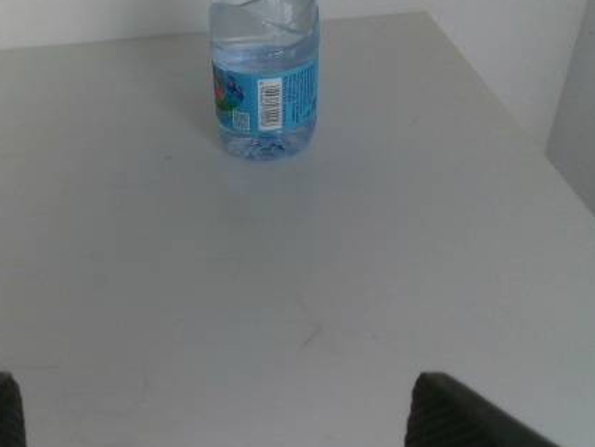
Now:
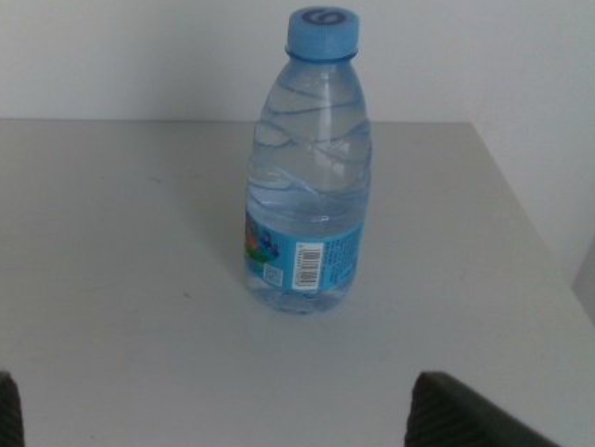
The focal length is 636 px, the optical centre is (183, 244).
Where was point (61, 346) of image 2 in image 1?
[62, 204]
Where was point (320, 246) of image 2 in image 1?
[279, 81]
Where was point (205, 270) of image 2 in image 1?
[185, 140]
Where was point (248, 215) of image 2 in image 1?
[214, 66]
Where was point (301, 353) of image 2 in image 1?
[272, 187]
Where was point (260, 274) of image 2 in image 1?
[230, 123]
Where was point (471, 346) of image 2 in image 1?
[421, 166]
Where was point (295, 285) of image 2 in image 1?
[261, 126]
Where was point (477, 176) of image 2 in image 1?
[428, 50]
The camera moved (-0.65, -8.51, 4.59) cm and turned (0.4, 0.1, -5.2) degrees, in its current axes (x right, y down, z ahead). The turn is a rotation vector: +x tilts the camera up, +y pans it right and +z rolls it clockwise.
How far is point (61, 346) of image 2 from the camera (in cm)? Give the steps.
Match in image 1: (62, 204)
Lens distortion: small
With the camera's turn undone = (62, 204) rotated by (-0.4, -0.1, 5.2) degrees = (65, 198)
Disparity in y = 198 - 346 = -148 px
Pixels from centre = 198 - 244 = -46 px
Depth = (focal length × move down - pixels from centre × move ahead) / disparity = (636 × (-8.51) - (-46) × 4.59) / (-148) = (-5412.36 - (-211.14)) / (-148) = -5201.22 / (-148) = 35.1 cm
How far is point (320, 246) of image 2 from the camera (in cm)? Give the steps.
Match in image 1: (279, 81)
Lens distortion: small
With the camera's turn undone = (279, 81) rotated by (-0.4, -0.1, 5.2) degrees = (292, 95)
Disparity in y = 95 - 246 = -151 px
Pixels from centre = 95 - 244 = -149 px
Depth = (focal length × move down - pixels from centre × move ahead) / disparity = (636 × (-8.51) - (-149) × 4.59) / (-151) = (-5412.36 - (-683.91)) / (-151) = -4728.45 / (-151) = 31.3 cm
